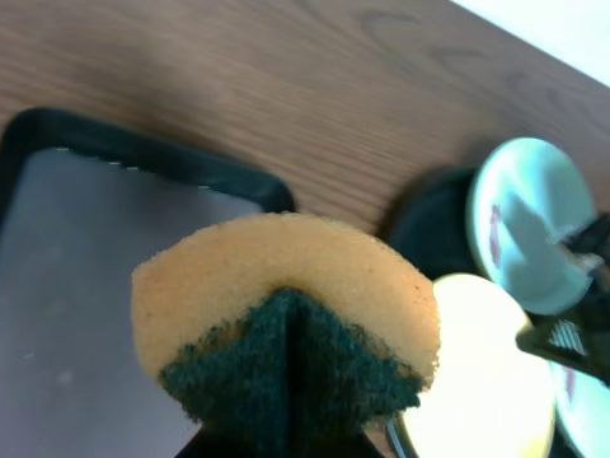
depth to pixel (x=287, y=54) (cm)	39
